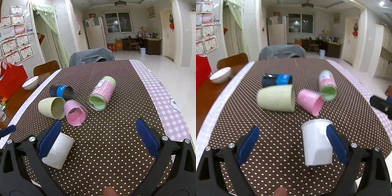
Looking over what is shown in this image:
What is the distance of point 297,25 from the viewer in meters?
3.712

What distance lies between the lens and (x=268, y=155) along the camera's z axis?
6.86 inches

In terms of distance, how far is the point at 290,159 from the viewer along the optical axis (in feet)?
0.555

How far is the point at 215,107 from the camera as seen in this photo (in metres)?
0.284

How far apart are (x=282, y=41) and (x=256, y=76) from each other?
3494mm

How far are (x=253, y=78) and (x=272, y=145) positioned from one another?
1.235 ft

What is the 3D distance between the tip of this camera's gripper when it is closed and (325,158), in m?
0.087

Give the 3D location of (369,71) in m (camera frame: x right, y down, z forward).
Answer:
(2.798, -1.023, 2.494)

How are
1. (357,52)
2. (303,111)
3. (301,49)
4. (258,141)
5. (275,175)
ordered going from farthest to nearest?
(357,52)
(301,49)
(303,111)
(258,141)
(275,175)

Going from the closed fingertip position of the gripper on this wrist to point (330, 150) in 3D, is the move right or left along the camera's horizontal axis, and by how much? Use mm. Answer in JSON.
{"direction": "right", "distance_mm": 69}

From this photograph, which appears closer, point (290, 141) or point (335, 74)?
point (290, 141)

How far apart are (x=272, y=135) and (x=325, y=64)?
617 millimetres

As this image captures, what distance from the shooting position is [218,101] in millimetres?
313

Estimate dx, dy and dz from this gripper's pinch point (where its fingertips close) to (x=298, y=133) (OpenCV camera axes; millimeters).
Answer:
(14, 50, 96)

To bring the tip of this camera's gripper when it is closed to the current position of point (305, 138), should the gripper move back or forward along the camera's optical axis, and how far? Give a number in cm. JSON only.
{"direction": "forward", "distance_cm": 4.1}

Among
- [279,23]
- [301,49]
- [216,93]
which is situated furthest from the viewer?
[279,23]

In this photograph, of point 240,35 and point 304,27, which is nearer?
point 240,35

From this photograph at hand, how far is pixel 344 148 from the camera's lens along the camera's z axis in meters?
0.065

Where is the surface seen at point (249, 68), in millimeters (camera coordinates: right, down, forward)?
(-311, -210, 581)

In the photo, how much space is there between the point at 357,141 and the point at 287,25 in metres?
5.206

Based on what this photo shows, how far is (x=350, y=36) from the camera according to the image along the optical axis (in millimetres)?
2673

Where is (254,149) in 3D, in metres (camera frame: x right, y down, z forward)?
(-0.096, 0.123, 0.183)

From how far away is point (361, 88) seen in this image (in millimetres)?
402

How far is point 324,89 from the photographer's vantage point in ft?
0.996

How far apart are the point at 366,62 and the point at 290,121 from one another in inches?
141.08

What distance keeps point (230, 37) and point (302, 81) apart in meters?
2.310

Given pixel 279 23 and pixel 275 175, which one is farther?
pixel 279 23
